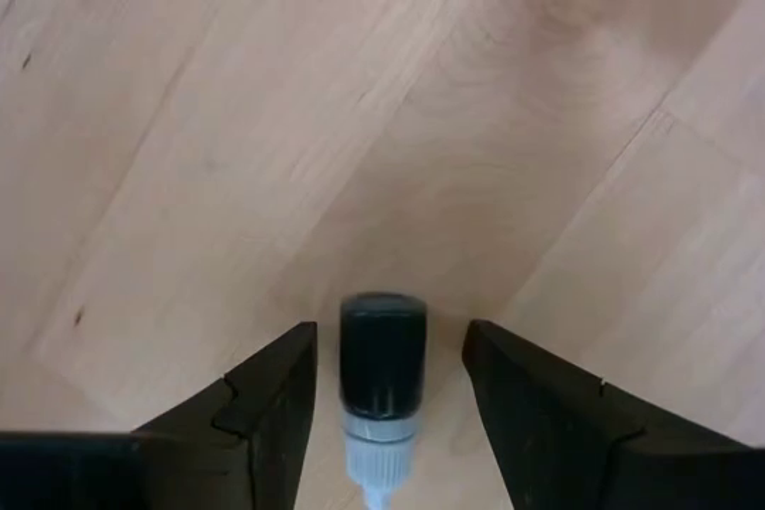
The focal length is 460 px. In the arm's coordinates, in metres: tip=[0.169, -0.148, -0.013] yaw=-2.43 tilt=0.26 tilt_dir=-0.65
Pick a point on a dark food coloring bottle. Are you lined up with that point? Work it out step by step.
Dark food coloring bottle: at (383, 371)
Going straight down, the gripper lands at: (380, 339)
Error right in the image ≈ 0.000 m
Error up in the image ≈ -0.003 m
Image right, in the arm's axes = (cos(yaw), sin(yaw)) = (cos(-2.43), sin(-2.43)) = (-0.757, -0.653)
Image up, in the arm's axes = (-sin(yaw), cos(yaw)) = (0.653, -0.757)
Move = error right × image right + error up × image up = 0.000 × (-0.757, -0.653) + (-0.003) × (0.653, -0.757) = (-0.002, 0.002) m
New position = tip + move = (0.169, -0.148) + (-0.002, 0.002) = (0.167, -0.146) m
Length of the move = √((-0.002)² + 0.002²) = 0.003 m
Lined up (within 0.02 m)? 0.003 < 0.02, so yes
